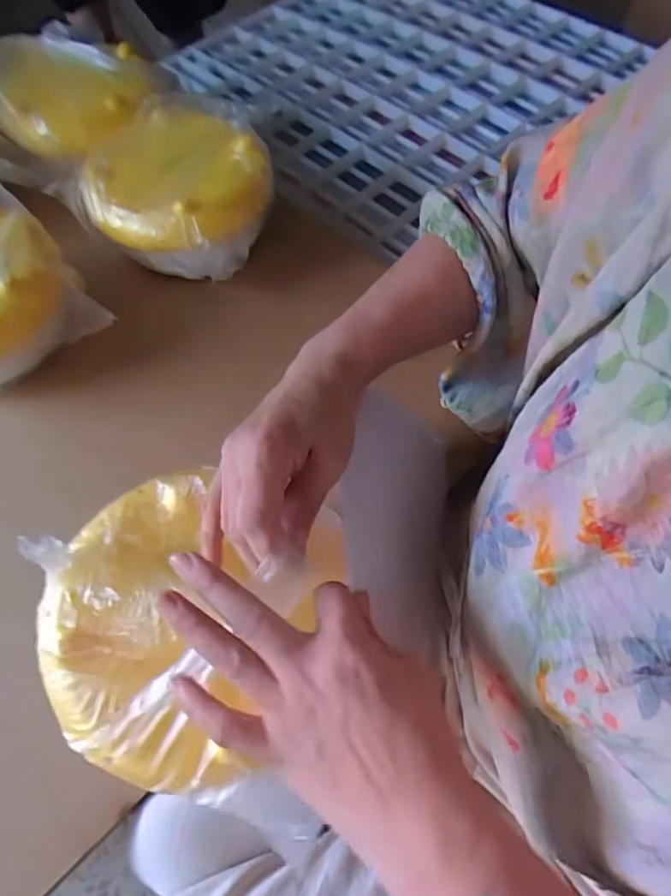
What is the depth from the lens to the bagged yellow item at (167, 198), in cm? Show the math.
Opposite edges: (91, 154), (242, 267)
Physical size across the view ≈ 19.0 cm
Size in the image = √((242 - 91)² + (267 - 154)²) = 189 px
Focal length ≈ 530 px
Depth = focal length × physical size / size in the image = 530 × 19.0 / 189 = 53.3 cm
